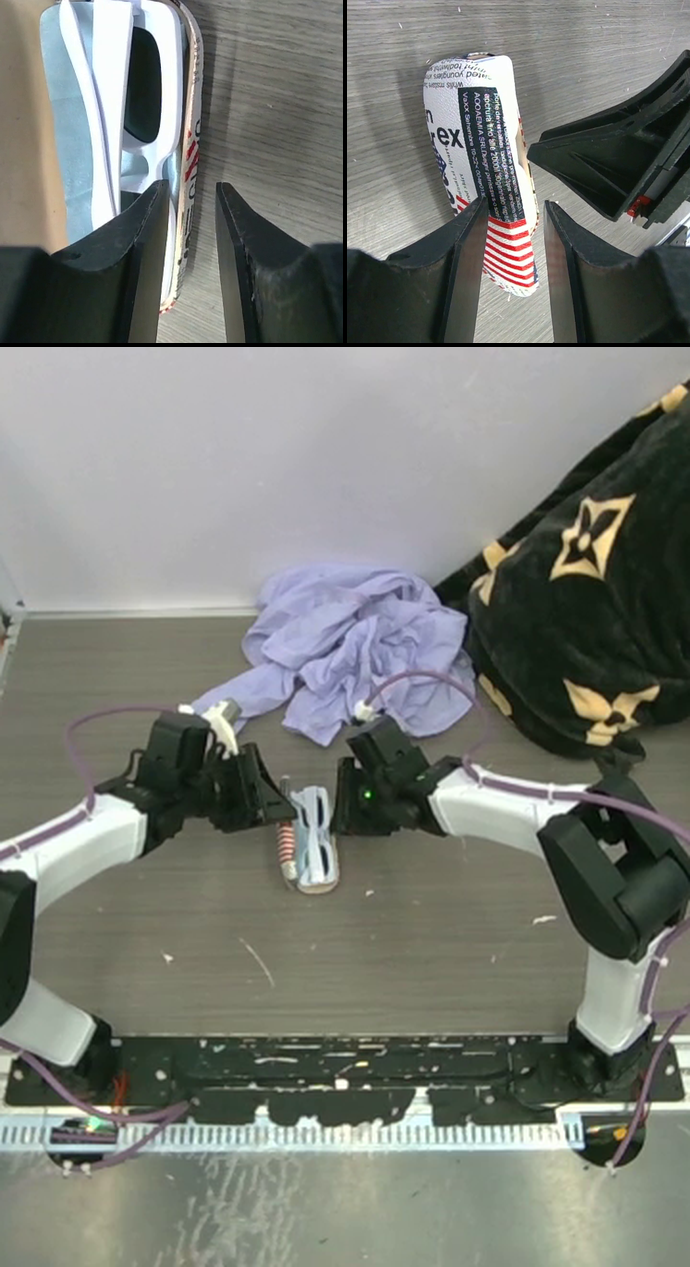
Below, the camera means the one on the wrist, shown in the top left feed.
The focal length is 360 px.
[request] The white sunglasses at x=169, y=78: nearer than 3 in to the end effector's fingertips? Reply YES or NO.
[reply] YES
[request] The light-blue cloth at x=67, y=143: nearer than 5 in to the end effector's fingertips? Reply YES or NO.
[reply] YES
